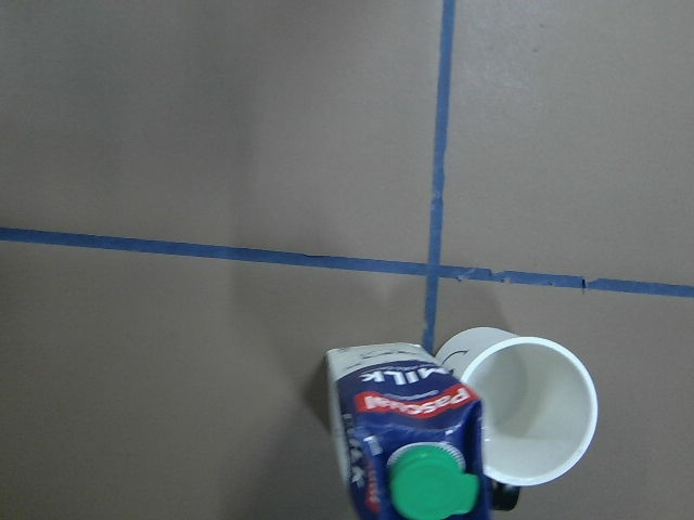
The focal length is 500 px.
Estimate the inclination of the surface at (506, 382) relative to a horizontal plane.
5 deg.
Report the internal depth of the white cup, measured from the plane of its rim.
8.4 cm.
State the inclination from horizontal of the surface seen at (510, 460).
87 deg.
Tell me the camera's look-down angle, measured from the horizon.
86 deg.
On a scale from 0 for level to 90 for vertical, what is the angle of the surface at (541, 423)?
87 deg.
